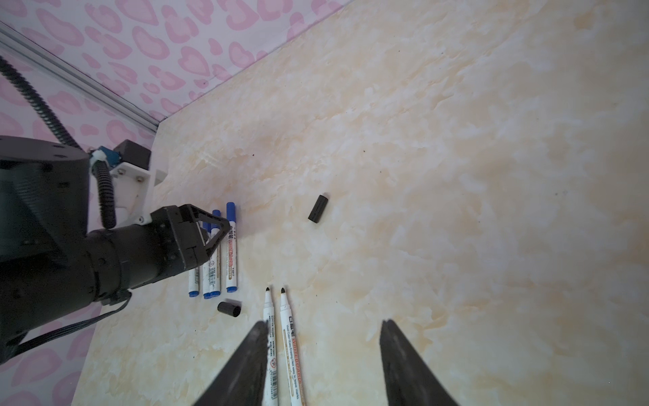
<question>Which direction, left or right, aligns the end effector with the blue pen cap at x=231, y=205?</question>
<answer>left</answer>
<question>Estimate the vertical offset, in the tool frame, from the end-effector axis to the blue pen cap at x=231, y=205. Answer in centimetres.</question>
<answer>down by 8.7 centimetres</answer>
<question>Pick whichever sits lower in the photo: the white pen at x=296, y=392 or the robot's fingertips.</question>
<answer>the white pen at x=296, y=392</answer>
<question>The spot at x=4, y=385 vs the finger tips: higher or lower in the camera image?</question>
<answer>lower</answer>
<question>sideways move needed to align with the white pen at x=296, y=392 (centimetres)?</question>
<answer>left by 2.5 centimetres</answer>
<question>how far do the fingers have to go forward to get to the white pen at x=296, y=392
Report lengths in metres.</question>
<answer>0.066 metres</answer>
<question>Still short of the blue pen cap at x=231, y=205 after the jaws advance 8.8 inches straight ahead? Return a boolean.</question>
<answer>true</answer>
